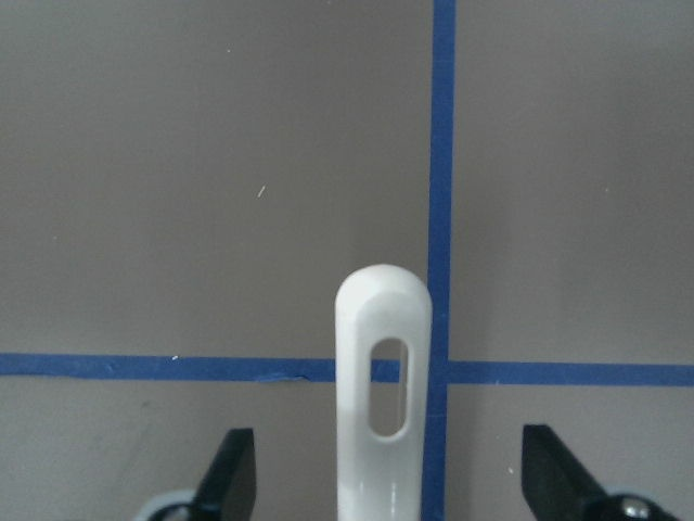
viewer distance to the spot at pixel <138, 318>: 20.4 cm
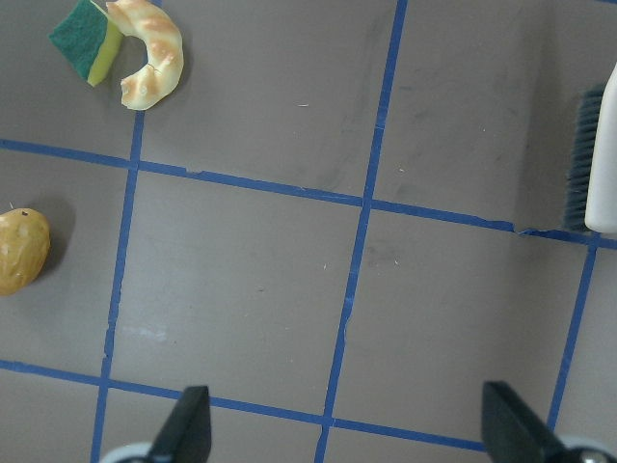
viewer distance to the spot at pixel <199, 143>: 46.2 cm
